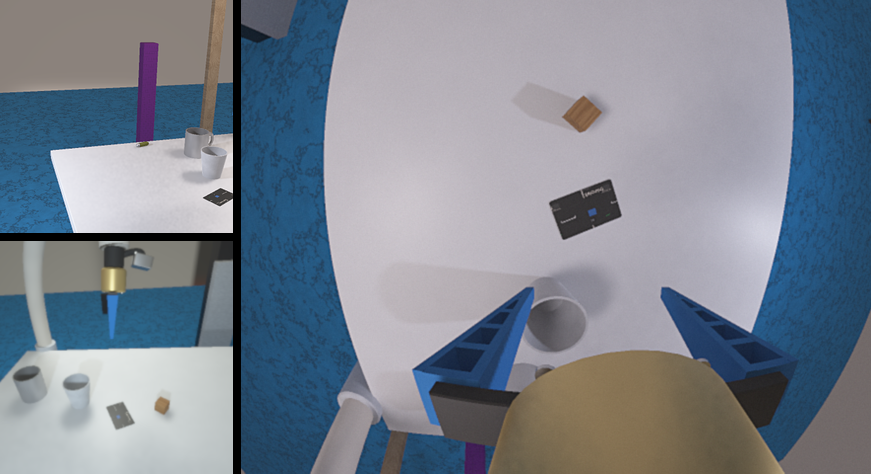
From where the picture was taken, the card at pixel (x=585, y=208) is about 14.4 in away.
From the block at pixel (x=582, y=115) to the card at pixel (x=585, y=208) it is 4.7 in.
Along the camera's viewing axis, the cup at pixel (x=554, y=318) is 14.9 in out.
The image puts point (x=314, y=288) at a depth of 38.9 in.
Point (x=327, y=271) and the cup at pixel (x=554, y=318) are 46.0 in apart.
When the block at pixel (x=582, y=115) and point (x=708, y=250) are compared by camera distance, the farther is point (x=708, y=250).
